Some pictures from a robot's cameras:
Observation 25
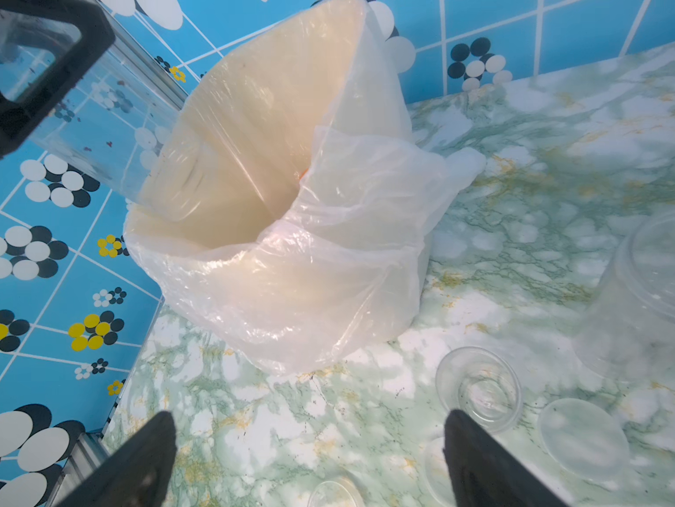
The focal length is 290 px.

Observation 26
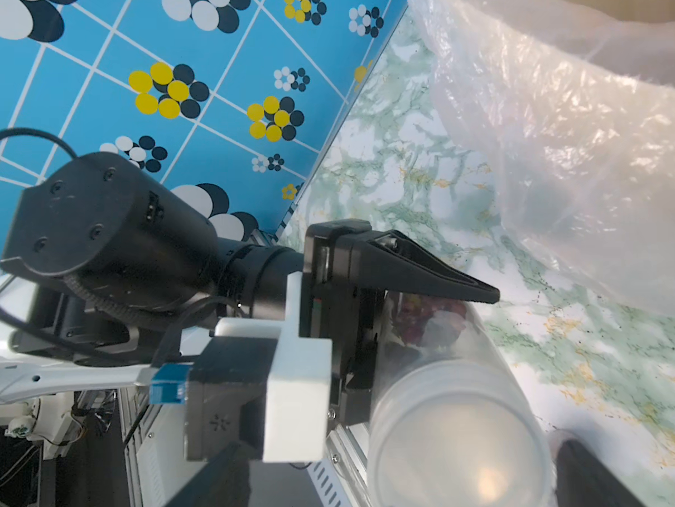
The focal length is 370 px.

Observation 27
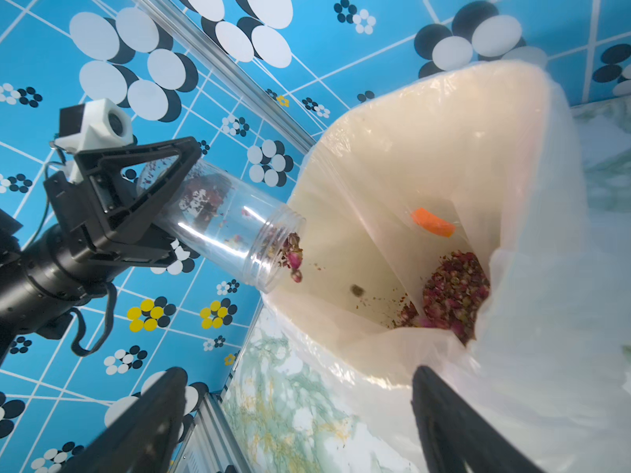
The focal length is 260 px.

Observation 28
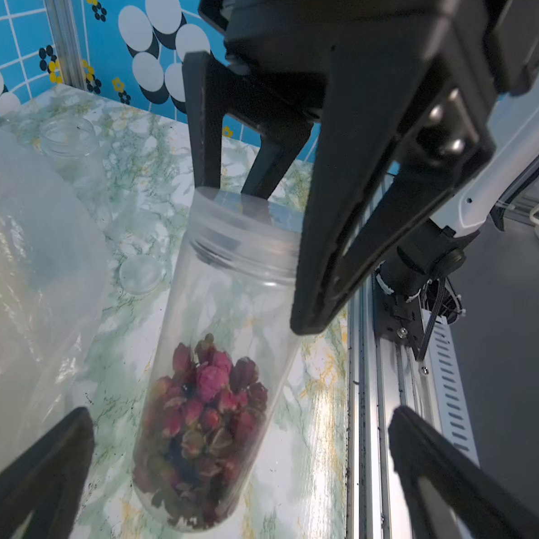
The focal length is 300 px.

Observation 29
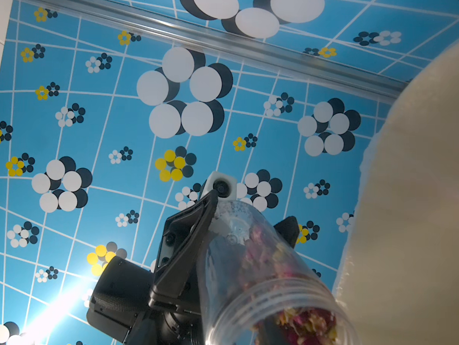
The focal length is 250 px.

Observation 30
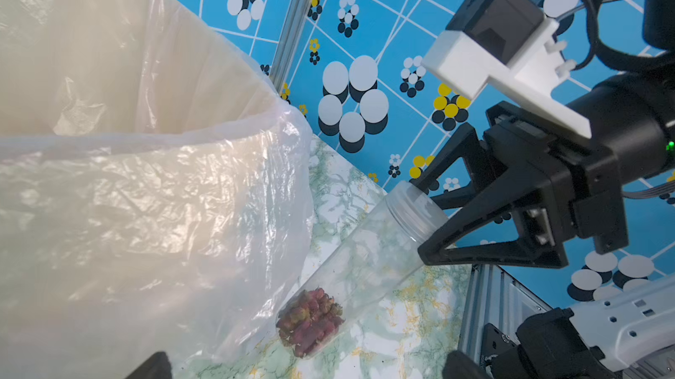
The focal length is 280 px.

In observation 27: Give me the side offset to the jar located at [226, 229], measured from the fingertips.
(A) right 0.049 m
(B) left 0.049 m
(B) left 0.049 m
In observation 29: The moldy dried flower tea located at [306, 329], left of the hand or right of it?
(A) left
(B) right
(B) right
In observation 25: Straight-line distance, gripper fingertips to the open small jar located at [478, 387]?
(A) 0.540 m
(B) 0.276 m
(B) 0.276 m
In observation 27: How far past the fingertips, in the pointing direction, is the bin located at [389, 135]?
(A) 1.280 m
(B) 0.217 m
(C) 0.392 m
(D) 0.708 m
(B) 0.217 m
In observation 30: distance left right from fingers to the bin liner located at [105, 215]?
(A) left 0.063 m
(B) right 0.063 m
(A) left 0.063 m
